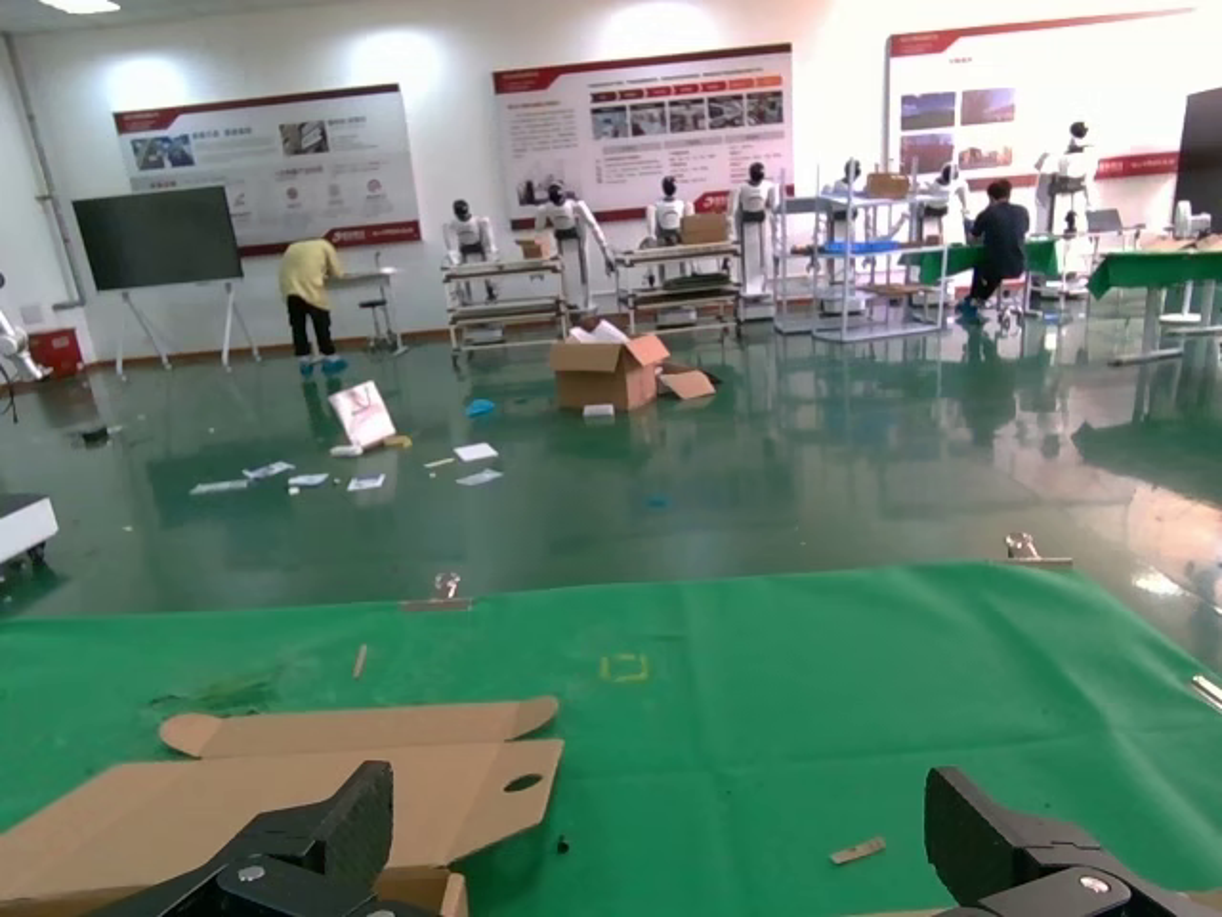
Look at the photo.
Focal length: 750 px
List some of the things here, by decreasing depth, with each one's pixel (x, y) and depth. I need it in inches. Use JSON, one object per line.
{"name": "brown cardboard box", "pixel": [695, 228], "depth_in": 256.2}
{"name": "brown cardboard box", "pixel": [541, 247], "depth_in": 255.0}
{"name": "white humanoid robot", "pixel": [665, 216], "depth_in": 254.6}
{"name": "white humanoid robot", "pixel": [569, 220], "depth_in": 253.9}
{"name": "white humanoid robot", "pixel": [753, 207], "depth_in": 253.9}
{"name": "white humanoid robot", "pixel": [468, 237], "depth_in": 252.7}
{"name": "wall poster", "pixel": [610, 132], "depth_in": 246.1}
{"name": "red box", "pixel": [60, 352], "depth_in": 245.8}
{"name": "white humanoid robot", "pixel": [946, 220], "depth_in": 240.8}
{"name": "wall poster", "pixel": [337, 165], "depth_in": 239.2}
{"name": "black television screen", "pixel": [168, 237], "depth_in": 238.2}
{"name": "white humanoid robot", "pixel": [1066, 190], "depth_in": 237.5}
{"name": "wall poster", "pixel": [990, 102], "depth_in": 232.8}
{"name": "brown cardboard box", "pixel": [886, 186], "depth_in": 230.0}
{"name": "brown cardboard box", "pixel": [619, 375], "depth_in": 176.7}
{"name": "white paper bag", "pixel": [363, 413], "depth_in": 164.4}
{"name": "brown cardboard box", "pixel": [463, 784], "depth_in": 18.6}

